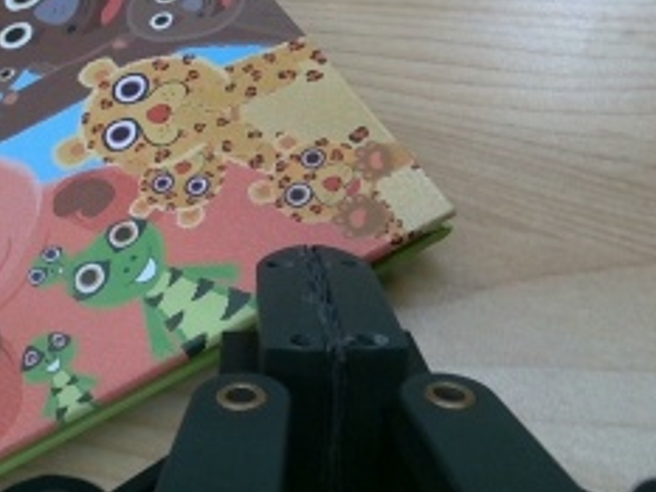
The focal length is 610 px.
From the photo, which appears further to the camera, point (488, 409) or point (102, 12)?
point (102, 12)

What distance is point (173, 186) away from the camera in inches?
4.57

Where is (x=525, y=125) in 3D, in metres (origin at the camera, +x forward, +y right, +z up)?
(0.148, 0.045, 0.028)

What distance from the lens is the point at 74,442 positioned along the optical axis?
98 mm

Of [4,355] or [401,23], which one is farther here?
[401,23]

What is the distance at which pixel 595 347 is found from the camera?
0.393 feet

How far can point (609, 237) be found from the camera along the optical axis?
13.1cm

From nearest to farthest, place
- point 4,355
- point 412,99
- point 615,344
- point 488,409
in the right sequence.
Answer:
point 488,409 < point 4,355 < point 615,344 < point 412,99

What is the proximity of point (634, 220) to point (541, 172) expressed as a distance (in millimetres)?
21

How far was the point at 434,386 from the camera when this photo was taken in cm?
7.4

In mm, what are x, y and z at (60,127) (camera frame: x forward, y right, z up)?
(129, -59, 26)

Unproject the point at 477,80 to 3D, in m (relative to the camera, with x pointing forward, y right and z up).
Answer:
(0.156, 0.036, 0.041)

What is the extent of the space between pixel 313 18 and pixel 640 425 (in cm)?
12.7

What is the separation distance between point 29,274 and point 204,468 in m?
0.07

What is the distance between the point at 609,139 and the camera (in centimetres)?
14.4

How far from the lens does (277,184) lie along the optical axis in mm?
114

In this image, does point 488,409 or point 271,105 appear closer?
point 488,409

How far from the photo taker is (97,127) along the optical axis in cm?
12.8

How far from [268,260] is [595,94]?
0.322ft

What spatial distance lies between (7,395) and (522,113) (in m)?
0.12

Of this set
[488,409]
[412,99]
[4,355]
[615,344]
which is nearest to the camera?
[488,409]

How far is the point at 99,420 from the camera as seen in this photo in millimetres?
93

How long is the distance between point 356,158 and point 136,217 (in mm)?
43
